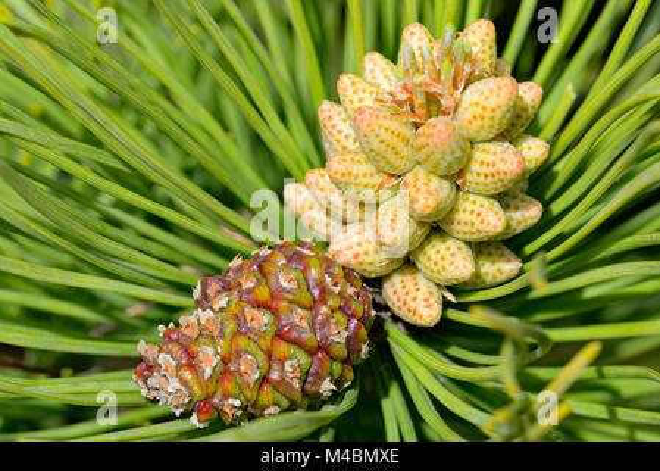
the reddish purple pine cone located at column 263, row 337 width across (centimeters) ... 1.9
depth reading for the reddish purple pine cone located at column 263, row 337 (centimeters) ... 11.9
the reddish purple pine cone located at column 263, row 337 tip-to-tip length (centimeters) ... 3.0
